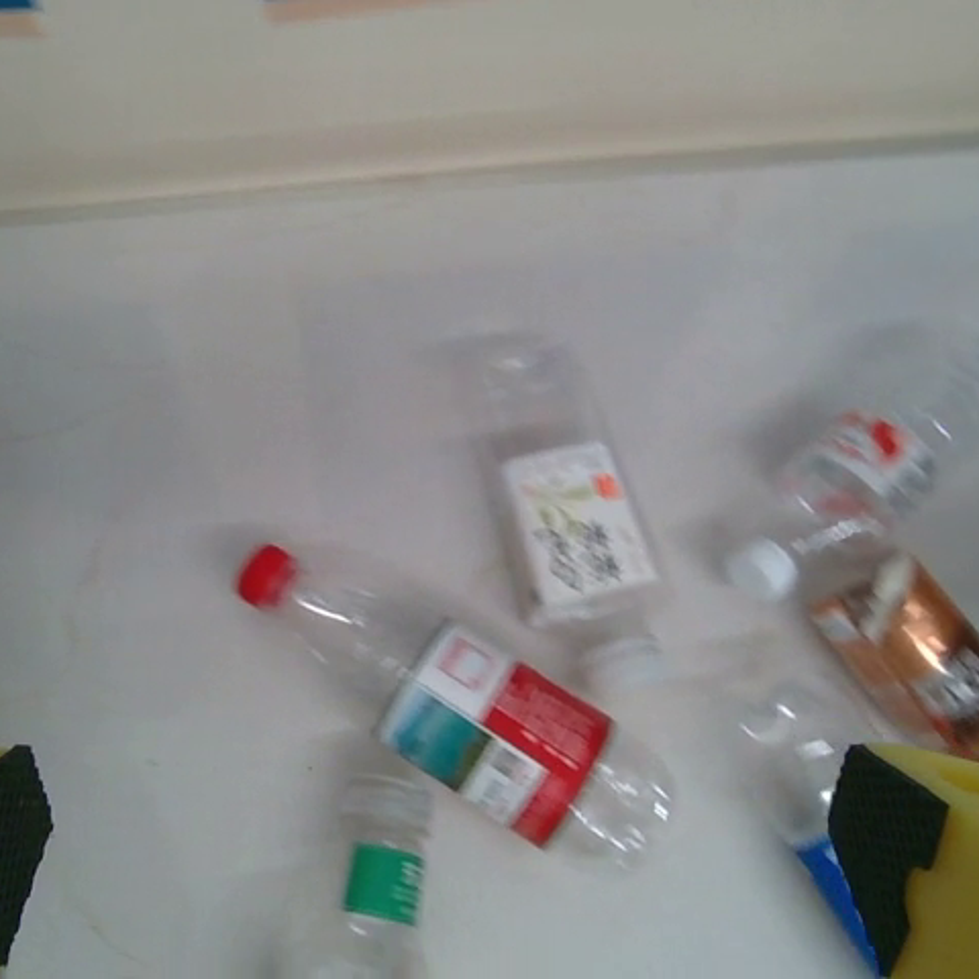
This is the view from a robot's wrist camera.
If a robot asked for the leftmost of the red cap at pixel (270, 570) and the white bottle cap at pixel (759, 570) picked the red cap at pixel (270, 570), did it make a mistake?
no
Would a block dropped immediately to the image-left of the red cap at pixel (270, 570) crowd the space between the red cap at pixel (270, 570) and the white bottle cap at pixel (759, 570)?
no
